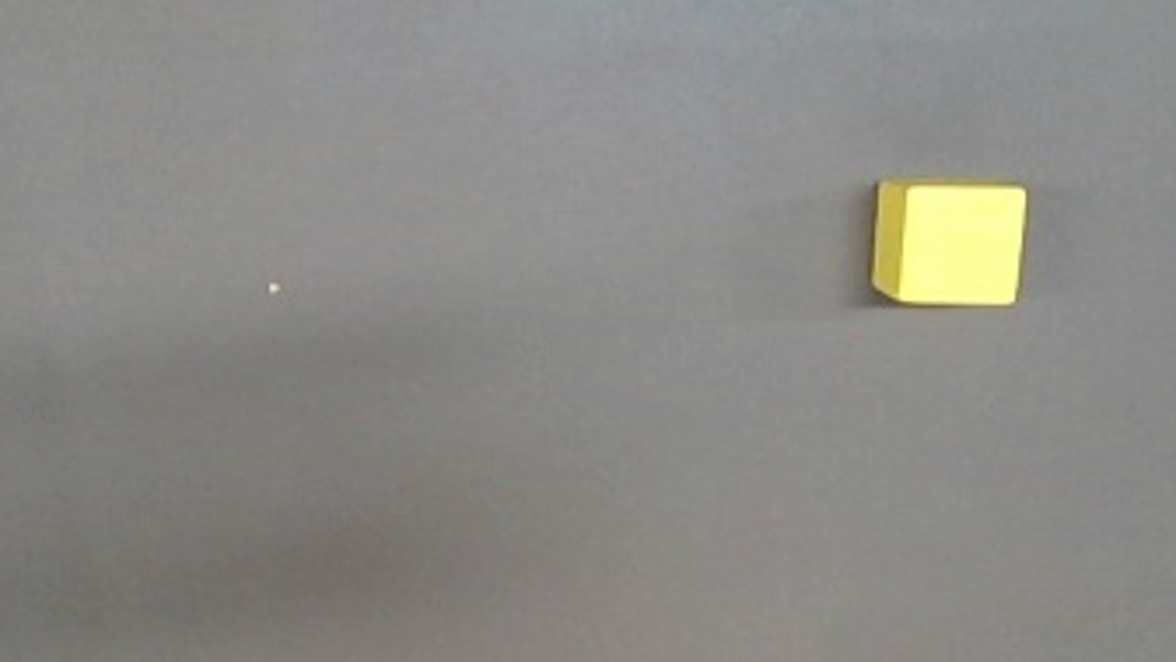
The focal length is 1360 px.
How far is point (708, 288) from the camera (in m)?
0.614
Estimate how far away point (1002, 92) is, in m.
0.590
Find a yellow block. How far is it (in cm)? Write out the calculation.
Position in the image: (946, 243)
Edge pixels: (873, 243), (1023, 243)
Size in the image = 1023 − 873 = 150 px
Physical size ≈ 6.2 cm
Depth = focal length × physical size / size in the image = 1360 × 6.2 / 150 = 56.2 cm
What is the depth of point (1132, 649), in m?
0.651
